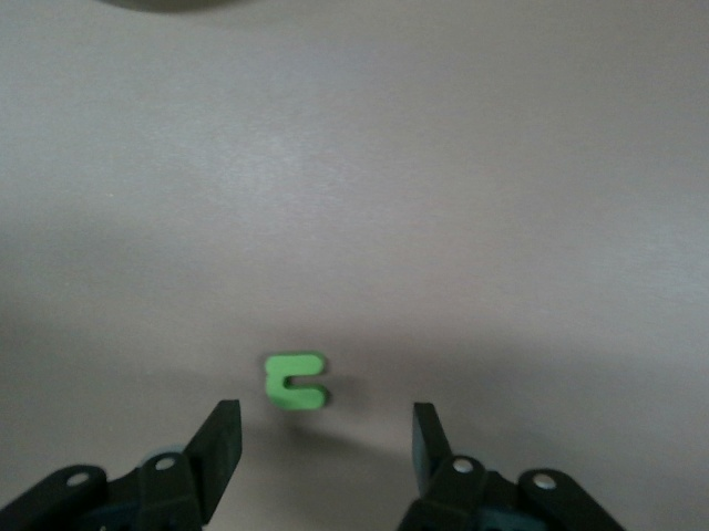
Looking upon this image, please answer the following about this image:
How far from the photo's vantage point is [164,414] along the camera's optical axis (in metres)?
0.19

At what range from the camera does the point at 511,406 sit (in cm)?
18.5

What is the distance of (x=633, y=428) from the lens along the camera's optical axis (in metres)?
0.18

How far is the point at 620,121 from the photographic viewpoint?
0.18 meters

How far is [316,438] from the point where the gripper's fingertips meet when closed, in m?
0.03

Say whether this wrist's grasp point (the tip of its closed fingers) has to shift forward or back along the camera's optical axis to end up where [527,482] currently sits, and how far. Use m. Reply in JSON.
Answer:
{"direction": "back", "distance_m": 0.060}

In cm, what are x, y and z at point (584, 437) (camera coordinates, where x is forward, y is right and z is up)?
(18.3, 9.8, -7.4)

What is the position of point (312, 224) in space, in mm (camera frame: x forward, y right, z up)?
(188, -19, 19)

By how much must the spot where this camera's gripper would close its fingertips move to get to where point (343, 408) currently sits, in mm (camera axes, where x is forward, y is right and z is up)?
(24, 5, -2)

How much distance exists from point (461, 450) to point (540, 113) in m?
0.15

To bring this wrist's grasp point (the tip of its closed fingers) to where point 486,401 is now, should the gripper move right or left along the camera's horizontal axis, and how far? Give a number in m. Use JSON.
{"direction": "right", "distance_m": 0.067}

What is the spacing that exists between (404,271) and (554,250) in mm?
65

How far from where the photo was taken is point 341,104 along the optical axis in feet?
0.61

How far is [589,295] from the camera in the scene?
0.600 feet

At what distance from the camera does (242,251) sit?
0.622 ft

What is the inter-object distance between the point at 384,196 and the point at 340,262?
3.5cm

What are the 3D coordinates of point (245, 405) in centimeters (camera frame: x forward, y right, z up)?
(19.0, -5.0, -6.1)

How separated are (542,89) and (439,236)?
7.8 centimetres

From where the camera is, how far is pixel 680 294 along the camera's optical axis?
0.595ft

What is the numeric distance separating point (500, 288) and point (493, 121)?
72 mm

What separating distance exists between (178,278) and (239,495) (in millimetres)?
101

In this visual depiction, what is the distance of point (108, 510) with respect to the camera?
0.10 metres
